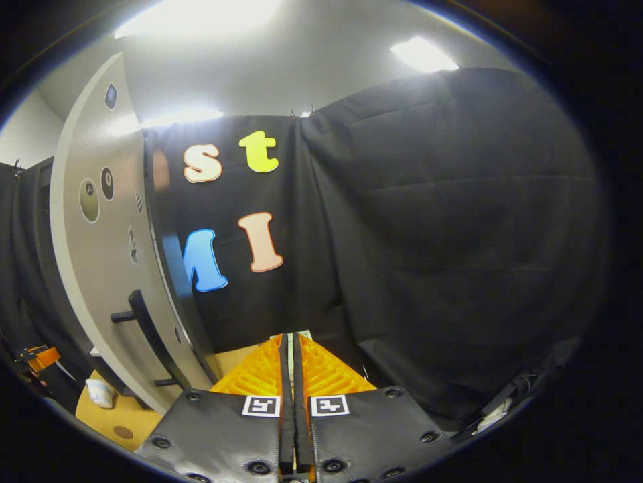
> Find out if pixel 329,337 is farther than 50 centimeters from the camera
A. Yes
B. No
A
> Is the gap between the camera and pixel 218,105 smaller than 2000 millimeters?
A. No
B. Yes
B
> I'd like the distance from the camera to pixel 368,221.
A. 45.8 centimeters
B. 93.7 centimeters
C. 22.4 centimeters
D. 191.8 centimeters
B
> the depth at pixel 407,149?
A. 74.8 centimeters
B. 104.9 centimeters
A
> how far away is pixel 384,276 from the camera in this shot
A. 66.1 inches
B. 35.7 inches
B
